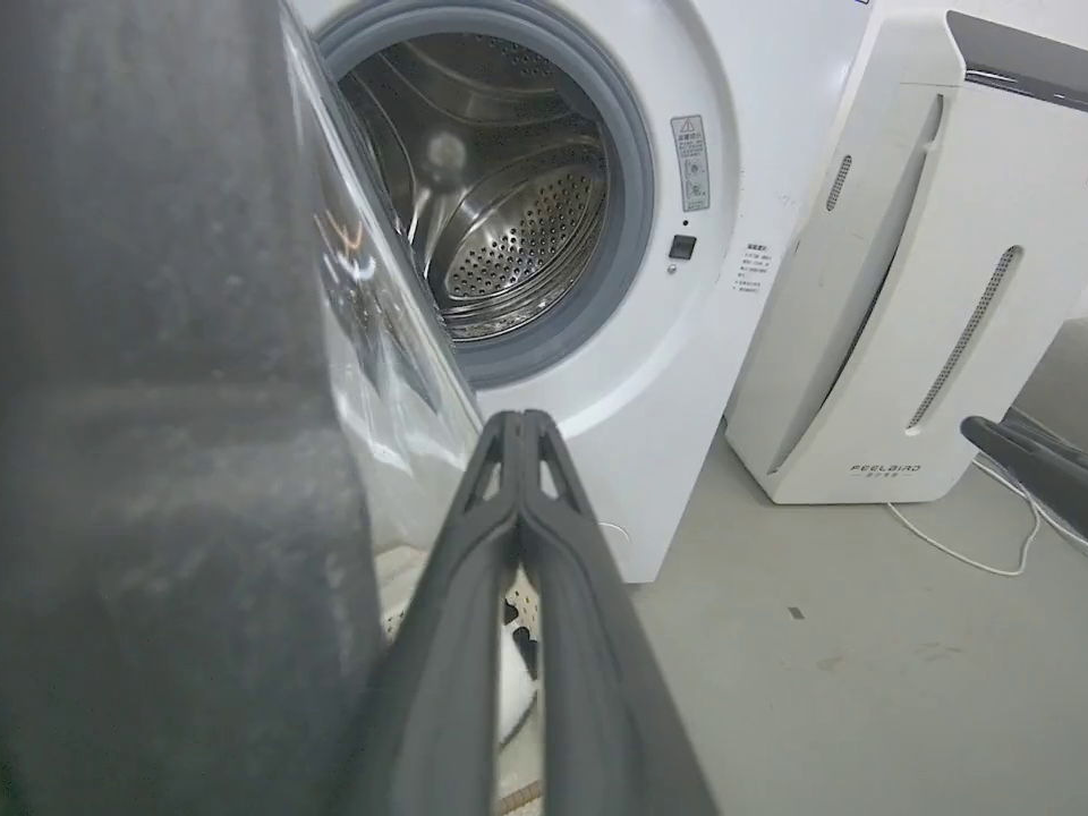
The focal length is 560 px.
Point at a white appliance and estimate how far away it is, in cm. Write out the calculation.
Location: (945, 283)
Edge pixels: (852, 504), (1040, 37)
Span in the image = √((1040 − 852)² + (504 − 37)²) = 503 px
True span ≈ 73.8 cm
Distance from the camera = focal length × true span ÷ span in the image = 560 × 73.8 ÷ 503 = 82.2 cm
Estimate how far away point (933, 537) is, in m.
0.973
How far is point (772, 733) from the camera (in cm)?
62.6
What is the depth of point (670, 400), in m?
0.593
